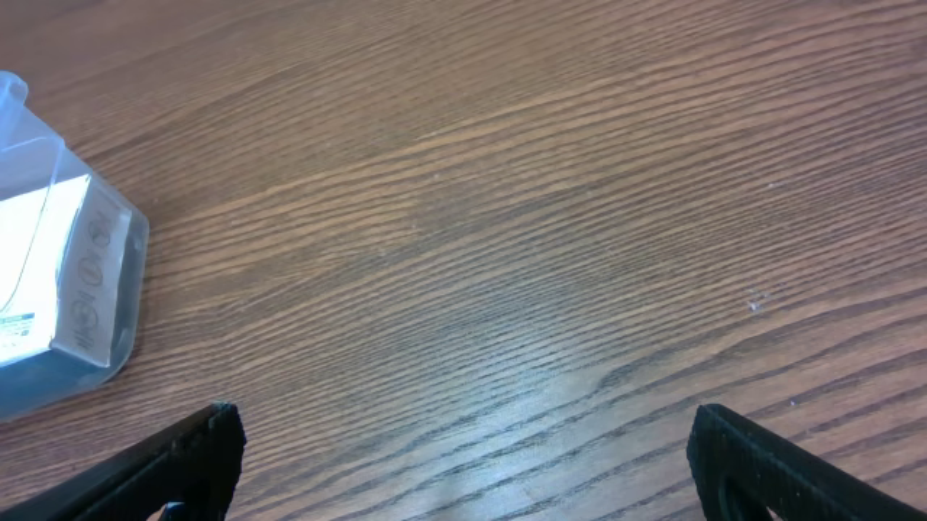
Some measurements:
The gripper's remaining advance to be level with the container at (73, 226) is 14.3 centimeters.
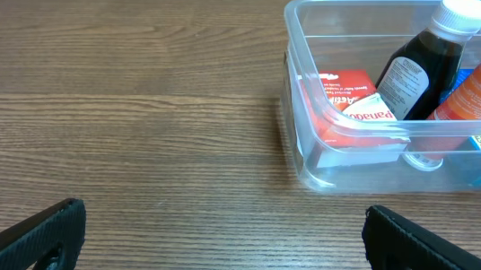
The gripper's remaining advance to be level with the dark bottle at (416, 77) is 14.9 centimeters.
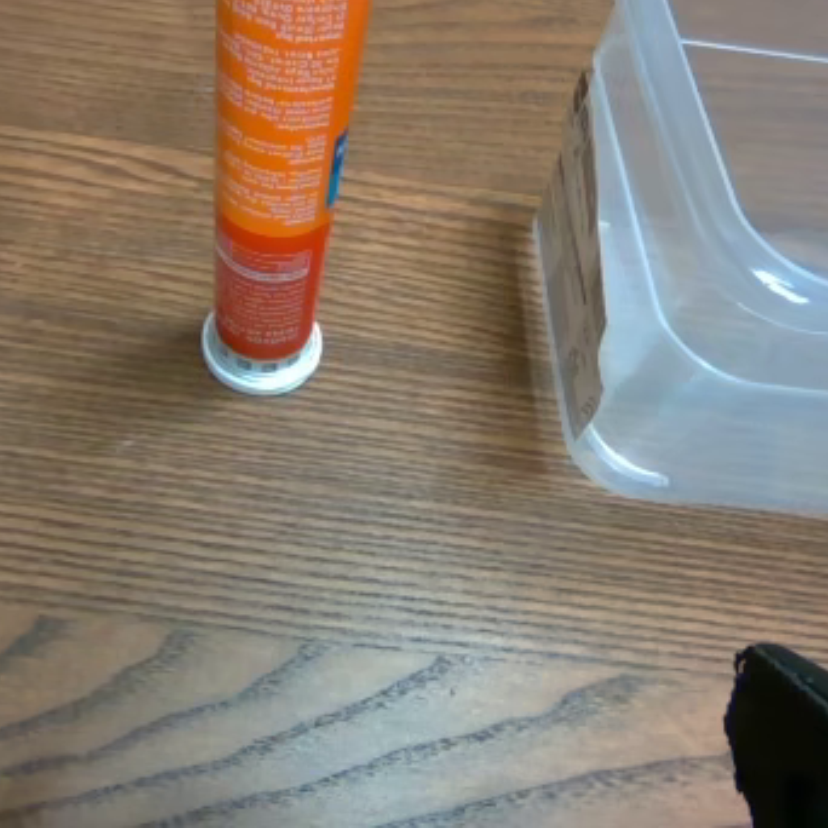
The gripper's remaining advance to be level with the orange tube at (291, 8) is 6.9 centimeters.
